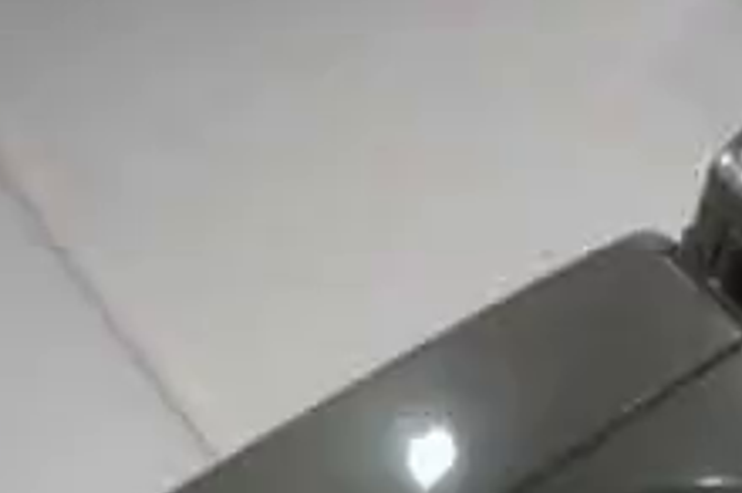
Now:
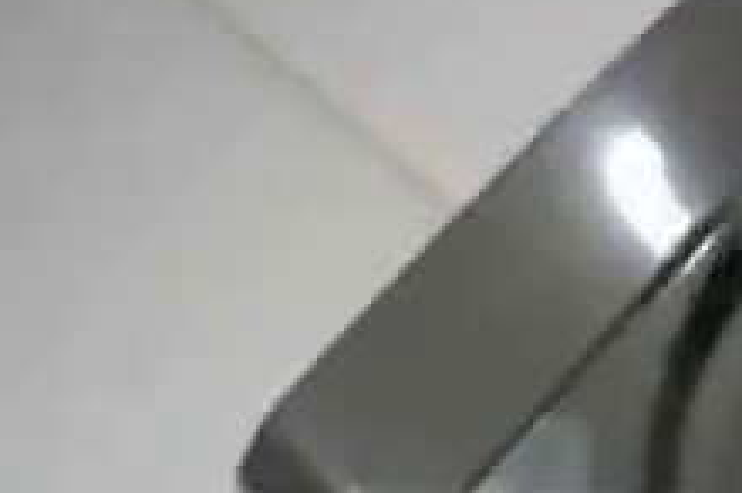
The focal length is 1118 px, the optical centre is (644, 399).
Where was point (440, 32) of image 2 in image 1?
[256, 285]
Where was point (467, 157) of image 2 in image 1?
[249, 411]
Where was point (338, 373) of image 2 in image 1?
out of view
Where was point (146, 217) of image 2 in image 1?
out of view
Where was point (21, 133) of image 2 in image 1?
out of view
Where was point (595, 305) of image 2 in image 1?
out of view
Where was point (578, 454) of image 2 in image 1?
out of view
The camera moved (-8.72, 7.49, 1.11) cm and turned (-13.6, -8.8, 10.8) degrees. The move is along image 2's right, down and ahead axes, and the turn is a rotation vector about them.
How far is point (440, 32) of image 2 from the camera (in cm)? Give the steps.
Same point in image 1: (256, 285)
Lens distortion: small
Corrected for the turn = (256, 285) rotated by (13.6, 8.8, -10.8) degrees = (387, 78)
Disparity in x = 387 - 440 = -53 px
Pixels from centre = 387 - 644 = -257 px
Depth = (focal length * move right - pixels from centre * move ahead) / disparity = (1118 * (-8.72) - (-257) * 1.11) / (-53) = (-9748.96 - (-285.27)) / (-53) = -9463.69 / (-53) = 178.6 cm
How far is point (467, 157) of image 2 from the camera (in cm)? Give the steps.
Same point in image 1: (249, 411)
Lens distortion: small
Corrected for the turn = (249, 411) rotated by (13.6, 8.8, -10.8) degrees = (412, 205)
Disparity in x = 412 - 467 = -55 px
Pixels from centre = 412 - 644 = -232 px
Depth = (focal length * move right - pixels from centre * move ahead) / disparity = (1118 * (-8.72) - (-232) * 1.11) / (-55) = (-9748.96 - (-257.52)) / (-55) = -9491.44 / (-55) = 172.6 cm
